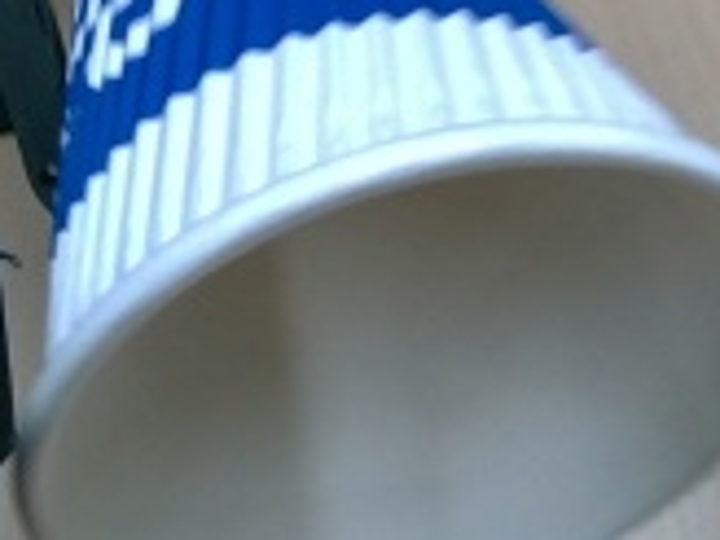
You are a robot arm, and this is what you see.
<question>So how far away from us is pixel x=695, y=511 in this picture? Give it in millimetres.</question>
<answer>~204 mm</answer>
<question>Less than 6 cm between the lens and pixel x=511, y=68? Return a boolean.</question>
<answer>False</answer>
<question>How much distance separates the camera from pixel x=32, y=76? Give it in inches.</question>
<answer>~5.1 in</answer>
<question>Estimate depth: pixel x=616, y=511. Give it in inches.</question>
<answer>~4.6 in</answer>
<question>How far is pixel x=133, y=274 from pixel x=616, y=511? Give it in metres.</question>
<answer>~0.071 m</answer>
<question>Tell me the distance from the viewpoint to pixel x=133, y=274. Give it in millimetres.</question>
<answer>~72 mm</answer>
